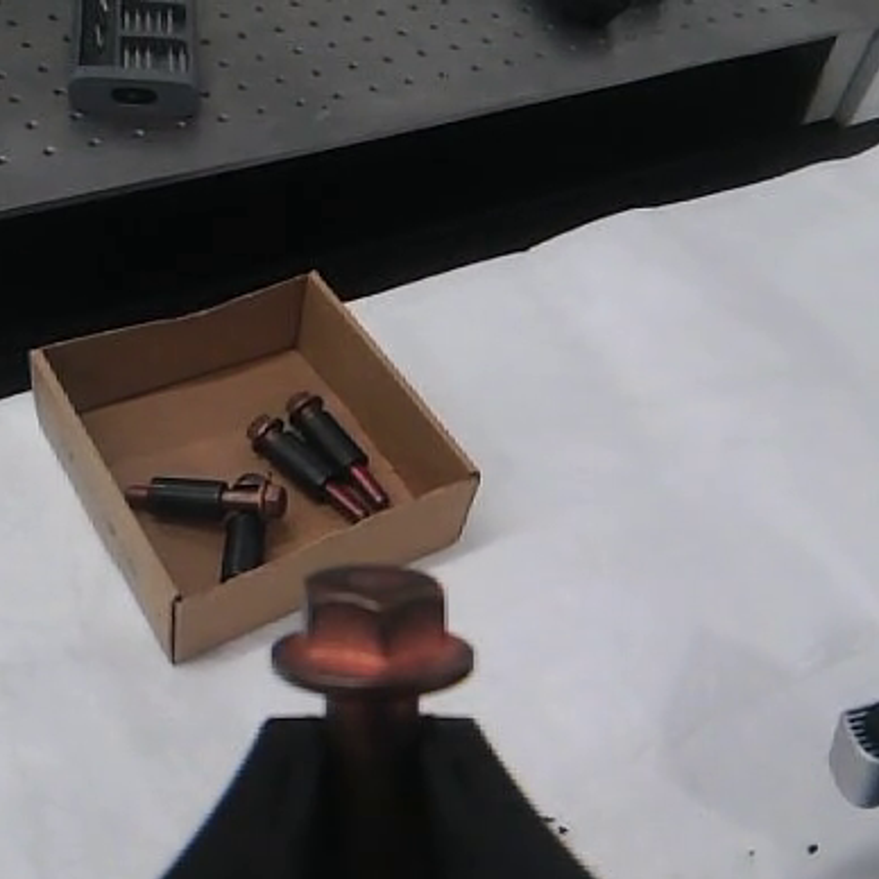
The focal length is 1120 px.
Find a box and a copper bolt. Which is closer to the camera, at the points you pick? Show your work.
Box: at (159, 397), depth: about 56.0 cm
Copper bolt: at (374, 646), depth: about 10.5 cm
Comparison: 10.5 < 56.0
Closer: copper bolt
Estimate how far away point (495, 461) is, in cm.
56.4
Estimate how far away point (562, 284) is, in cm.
65.8
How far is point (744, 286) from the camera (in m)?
0.68
